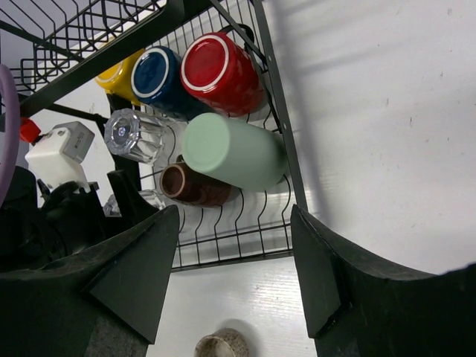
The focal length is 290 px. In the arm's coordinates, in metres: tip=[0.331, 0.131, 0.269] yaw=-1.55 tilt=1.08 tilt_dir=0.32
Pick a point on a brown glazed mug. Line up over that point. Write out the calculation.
Brown glazed mug: pixel (187, 186)
Where the gripper would land: (338, 213)
Error right in the picture ≈ -0.152 m
Error up in the picture ≈ 0.032 m
Picture right, in the arm's axes = (cos(yaw), sin(yaw)) = (cos(-1.55), sin(-1.55)) = (0.021, -1.000)
Picture up, in the arm's axes = (-sin(yaw), cos(yaw)) = (1.000, 0.021)
Move = error right × picture right + error up × picture up = -0.152 × (0.021, -1.000) + 0.032 × (1.000, 0.021) = (0.029, 0.153) m
New position = tip + move = (0.331, 0.131) + (0.029, 0.153) = (0.360, 0.284) m
Length of the move = √(0.029² + 0.153²) = 0.156 m
Already lined up (within 0.02 m)? 0.156 ≥ 0.02, so no
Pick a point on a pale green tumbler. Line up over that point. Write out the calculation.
Pale green tumbler: pixel (233, 152)
Where the gripper would land: (338, 213)
Error right in the picture ≈ -0.067 m
Error up in the picture ≈ 0.058 m
Picture right, in the arm's axes = (cos(yaw), sin(yaw)) = (cos(-1.55), sin(-1.55)) = (0.021, -1.000)
Picture up, in the arm's axes = (-sin(yaw), cos(yaw)) = (1.000, 0.021)
Move = error right × picture right + error up × picture up = -0.067 × (0.021, -1.000) + 0.058 × (1.000, 0.021) = (0.057, 0.068) m
New position = tip + move = (0.331, 0.131) + (0.057, 0.068) = (0.388, 0.199) m
Length of the move = √(0.057² + 0.068²) = 0.089 m
Already lined up (within 0.02 m)? 0.089 ≥ 0.02, so no
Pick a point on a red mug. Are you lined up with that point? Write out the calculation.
Red mug: pixel (219, 74)
Where the gripper would land: (338, 213)
Error right in the picture ≈ -0.107 m
Error up in the picture ≈ 0.161 m
Picture right, in the arm's axes = (cos(yaw), sin(yaw)) = (cos(-1.55), sin(-1.55)) = (0.021, -1.000)
Picture up, in the arm's axes = (-sin(yaw), cos(yaw)) = (1.000, 0.021)
Move = error right × picture right + error up × picture up = -0.107 × (0.021, -1.000) + 0.161 × (1.000, 0.021) = (0.159, 0.110) m
New position = tip + move = (0.331, 0.131) + (0.159, 0.110) = (0.490, 0.241) m
Length of the move = √(0.159² + 0.110²) = 0.193 m
Lined up (within 0.02 m)? 0.193 ≥ 0.02, so no
